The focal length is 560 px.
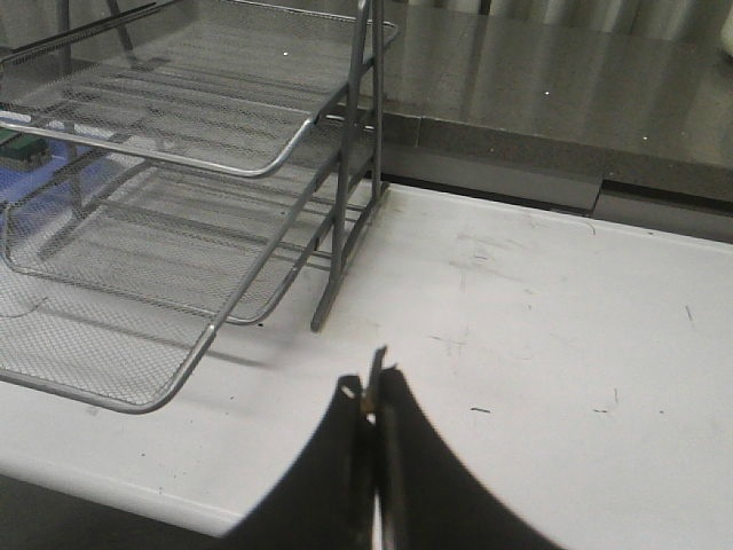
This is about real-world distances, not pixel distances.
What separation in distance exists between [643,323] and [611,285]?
57 millimetres

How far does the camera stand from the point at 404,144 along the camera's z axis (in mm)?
699

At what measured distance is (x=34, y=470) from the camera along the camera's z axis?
375mm

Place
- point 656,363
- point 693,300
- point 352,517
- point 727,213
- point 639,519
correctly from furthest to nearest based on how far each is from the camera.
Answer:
1. point 727,213
2. point 693,300
3. point 656,363
4. point 639,519
5. point 352,517

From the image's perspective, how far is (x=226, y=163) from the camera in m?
0.405

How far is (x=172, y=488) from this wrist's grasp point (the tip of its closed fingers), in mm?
304

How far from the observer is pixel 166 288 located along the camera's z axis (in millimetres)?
523

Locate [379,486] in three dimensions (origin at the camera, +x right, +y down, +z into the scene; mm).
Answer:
(3, 38, 96)

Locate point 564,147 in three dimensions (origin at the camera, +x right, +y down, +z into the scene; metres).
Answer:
(0.230, -0.131, 0.650)

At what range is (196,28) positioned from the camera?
26.09 inches

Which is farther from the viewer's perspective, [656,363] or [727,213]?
[727,213]

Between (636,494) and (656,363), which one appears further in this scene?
(656,363)

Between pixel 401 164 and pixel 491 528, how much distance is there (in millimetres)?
674

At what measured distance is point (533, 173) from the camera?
0.683 meters

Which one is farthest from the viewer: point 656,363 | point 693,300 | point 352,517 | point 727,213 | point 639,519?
point 727,213

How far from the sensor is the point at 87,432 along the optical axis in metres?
0.397

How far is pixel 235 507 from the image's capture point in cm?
36.2

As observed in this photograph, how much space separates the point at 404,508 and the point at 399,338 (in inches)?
17.07

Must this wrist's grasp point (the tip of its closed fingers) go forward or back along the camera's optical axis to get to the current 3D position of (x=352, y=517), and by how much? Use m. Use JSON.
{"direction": "back", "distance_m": 0.049}

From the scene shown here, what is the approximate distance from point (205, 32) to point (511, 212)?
16.47 inches

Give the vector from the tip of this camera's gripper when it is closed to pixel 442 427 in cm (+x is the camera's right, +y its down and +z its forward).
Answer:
(5.7, 9.3, 30.8)

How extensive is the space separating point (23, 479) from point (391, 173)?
0.511 meters

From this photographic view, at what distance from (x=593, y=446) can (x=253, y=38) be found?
544 millimetres

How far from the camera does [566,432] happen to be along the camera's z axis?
1.410 ft

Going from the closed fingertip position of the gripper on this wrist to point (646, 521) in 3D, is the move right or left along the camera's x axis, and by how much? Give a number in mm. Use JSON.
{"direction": "right", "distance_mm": 184}

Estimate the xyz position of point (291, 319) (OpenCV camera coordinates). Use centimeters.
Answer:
(-6.5, 5.2, 50.9)

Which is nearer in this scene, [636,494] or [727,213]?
[636,494]
